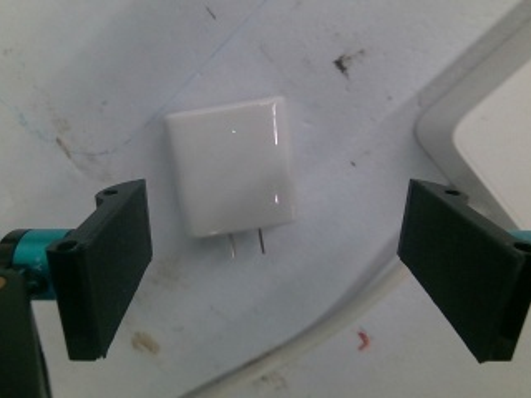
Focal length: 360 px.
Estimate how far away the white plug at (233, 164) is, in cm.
16.0
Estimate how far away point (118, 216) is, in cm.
8.9
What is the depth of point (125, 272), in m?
0.09
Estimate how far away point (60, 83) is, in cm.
15.2
